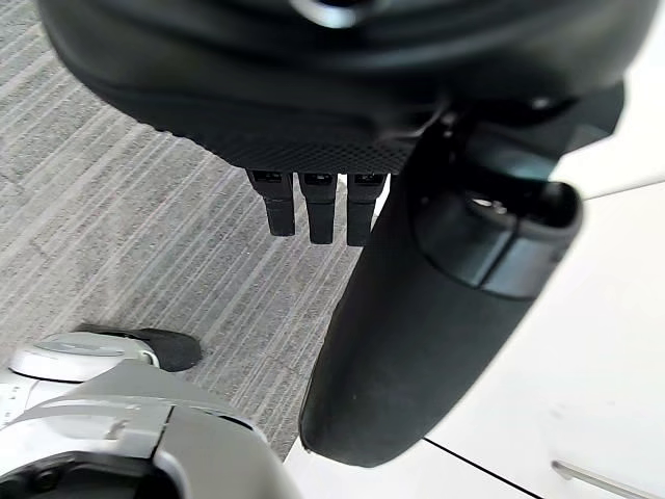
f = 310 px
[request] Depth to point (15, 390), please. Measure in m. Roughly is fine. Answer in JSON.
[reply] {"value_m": 0.26}
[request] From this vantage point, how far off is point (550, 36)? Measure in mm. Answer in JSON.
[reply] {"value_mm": 39}
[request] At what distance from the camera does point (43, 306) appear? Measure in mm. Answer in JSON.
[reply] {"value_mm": 477}
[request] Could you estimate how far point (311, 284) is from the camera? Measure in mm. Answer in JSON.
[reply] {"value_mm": 689}
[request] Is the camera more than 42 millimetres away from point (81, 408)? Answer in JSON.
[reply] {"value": true}
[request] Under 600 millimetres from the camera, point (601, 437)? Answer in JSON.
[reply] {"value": true}
